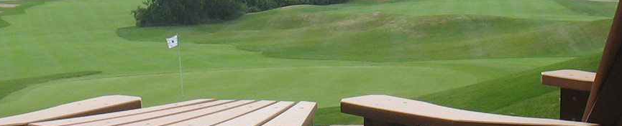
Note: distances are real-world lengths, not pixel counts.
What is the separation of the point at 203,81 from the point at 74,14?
4.30m

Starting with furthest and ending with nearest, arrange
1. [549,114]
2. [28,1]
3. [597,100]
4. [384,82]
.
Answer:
[28,1] > [384,82] > [549,114] > [597,100]

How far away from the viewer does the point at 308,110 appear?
6.74 ft

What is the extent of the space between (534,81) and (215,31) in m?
5.48

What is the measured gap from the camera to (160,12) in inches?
484

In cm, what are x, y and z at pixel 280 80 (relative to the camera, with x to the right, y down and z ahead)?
(-30, 17, 912)

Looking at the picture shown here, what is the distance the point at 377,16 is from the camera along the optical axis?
13399 millimetres

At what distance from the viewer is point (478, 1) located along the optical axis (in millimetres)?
14480

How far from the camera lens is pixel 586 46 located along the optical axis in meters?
12.0

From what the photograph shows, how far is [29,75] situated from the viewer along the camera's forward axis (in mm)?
10577

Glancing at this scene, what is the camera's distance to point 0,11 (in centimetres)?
1289

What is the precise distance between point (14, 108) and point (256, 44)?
13.9 ft

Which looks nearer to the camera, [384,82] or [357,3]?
[384,82]

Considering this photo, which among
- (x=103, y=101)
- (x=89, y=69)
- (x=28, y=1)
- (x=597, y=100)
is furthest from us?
(x=28, y=1)

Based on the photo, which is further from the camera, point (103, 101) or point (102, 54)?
point (102, 54)

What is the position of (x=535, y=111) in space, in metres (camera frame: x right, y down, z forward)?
(1.52, 0.33, 6.43)

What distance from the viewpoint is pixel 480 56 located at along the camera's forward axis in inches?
458

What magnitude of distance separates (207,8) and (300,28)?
1517 millimetres

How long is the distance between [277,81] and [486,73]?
7.77ft

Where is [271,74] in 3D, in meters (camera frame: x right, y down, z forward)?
(-0.41, 0.12, 9.61)

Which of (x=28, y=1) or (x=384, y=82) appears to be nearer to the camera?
(x=384, y=82)

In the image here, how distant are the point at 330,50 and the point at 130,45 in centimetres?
256

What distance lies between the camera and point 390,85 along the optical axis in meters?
9.20
